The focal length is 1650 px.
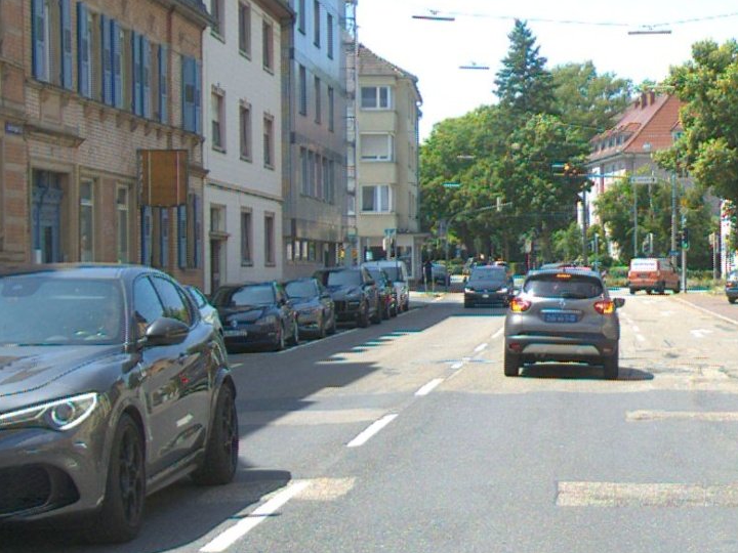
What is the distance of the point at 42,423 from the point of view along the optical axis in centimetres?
1003

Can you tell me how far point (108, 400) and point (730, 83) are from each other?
233 feet

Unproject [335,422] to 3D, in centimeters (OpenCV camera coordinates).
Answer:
(-33, 145, 1747)

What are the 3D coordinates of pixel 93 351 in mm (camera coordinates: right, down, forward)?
(-1704, 453, 10778)

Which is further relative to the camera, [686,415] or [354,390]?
[354,390]

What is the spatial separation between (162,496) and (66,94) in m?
24.0

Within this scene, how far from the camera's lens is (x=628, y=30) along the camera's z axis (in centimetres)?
4946

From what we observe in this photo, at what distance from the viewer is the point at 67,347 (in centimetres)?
1078

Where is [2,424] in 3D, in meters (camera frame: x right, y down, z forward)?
(-2.08, 0.81, 9.95)

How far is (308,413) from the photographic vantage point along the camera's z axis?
1890cm

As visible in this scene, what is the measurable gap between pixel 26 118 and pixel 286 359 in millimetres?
6224

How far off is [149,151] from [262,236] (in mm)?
13860

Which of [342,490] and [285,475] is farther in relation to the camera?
[285,475]

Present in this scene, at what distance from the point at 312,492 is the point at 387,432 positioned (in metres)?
4.12

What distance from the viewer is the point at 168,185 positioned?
39610 mm

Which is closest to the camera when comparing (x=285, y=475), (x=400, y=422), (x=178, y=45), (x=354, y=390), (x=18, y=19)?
(x=285, y=475)

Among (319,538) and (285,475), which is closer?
(319,538)

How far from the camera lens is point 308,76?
60.3m

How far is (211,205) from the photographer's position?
151 ft

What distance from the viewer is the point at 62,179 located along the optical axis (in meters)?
34.2

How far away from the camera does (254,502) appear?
11406 millimetres

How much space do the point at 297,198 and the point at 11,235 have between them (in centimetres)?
2766

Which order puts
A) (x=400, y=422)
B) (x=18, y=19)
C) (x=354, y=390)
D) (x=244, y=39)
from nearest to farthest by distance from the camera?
(x=400, y=422) → (x=354, y=390) → (x=18, y=19) → (x=244, y=39)
